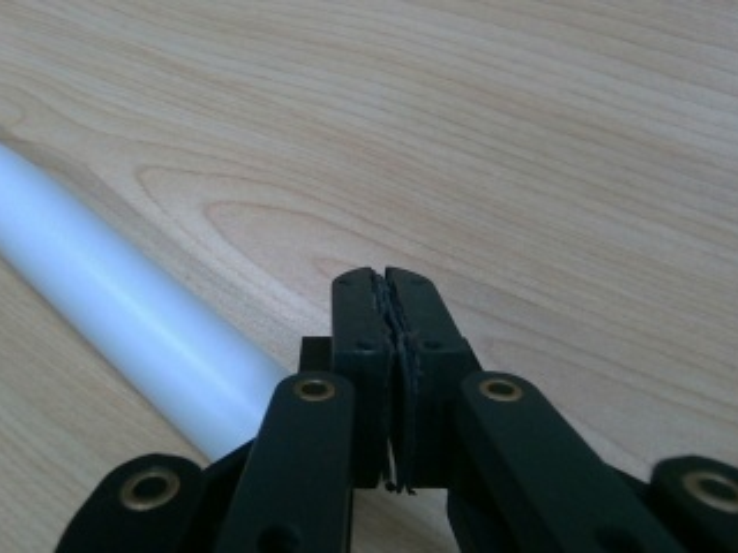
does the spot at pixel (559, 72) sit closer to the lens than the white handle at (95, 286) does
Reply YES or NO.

NO

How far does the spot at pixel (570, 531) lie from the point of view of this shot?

About 48 millimetres.

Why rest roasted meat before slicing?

To help it keep its juices

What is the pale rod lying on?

A wood-grain surface

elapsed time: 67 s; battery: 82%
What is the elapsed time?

67 s

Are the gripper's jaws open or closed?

Almost fully closed

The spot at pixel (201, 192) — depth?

I'd say 151 millimetres.

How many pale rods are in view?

There is one pale rod in view.

